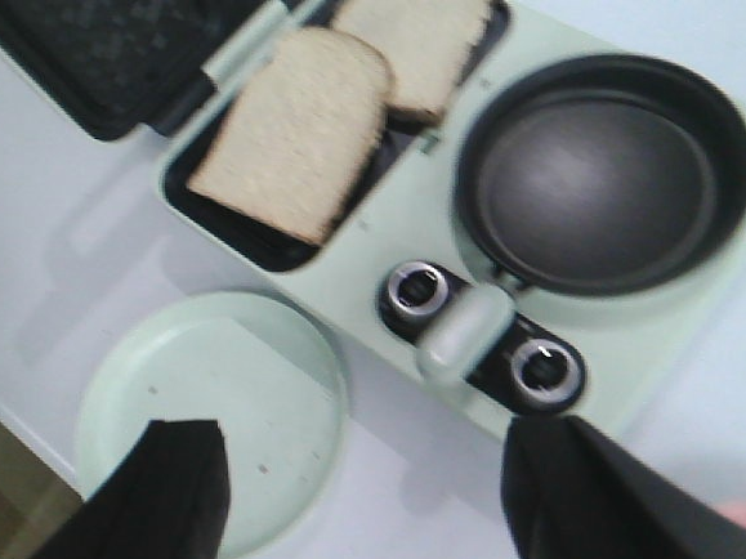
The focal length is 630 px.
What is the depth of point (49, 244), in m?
0.510
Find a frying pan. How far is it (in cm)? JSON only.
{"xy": [607, 170], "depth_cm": 39.1}
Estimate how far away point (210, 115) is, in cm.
45.5
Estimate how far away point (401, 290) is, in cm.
36.5
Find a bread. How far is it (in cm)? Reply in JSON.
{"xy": [295, 142], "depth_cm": 40.9}
